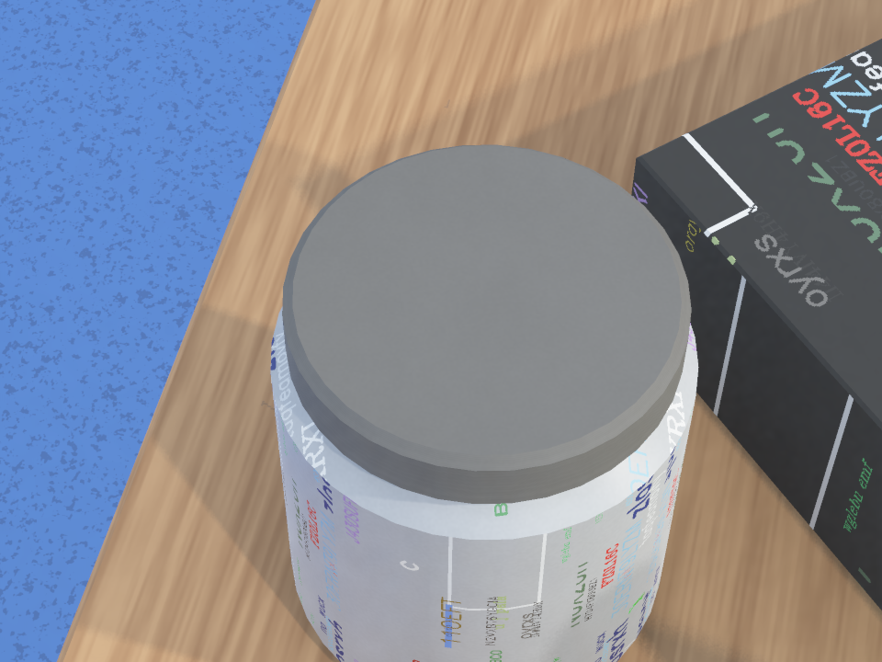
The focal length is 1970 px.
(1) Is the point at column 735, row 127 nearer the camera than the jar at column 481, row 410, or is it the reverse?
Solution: the jar at column 481, row 410
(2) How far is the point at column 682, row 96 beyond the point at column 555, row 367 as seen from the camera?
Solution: approx. 17.4 centimetres
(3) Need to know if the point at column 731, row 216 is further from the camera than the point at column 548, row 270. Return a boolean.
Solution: true
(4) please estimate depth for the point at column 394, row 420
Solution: approx. 34.7 centimetres
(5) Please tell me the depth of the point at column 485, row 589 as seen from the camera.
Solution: approx. 37.1 centimetres
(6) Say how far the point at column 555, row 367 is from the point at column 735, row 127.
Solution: approx. 11.8 centimetres
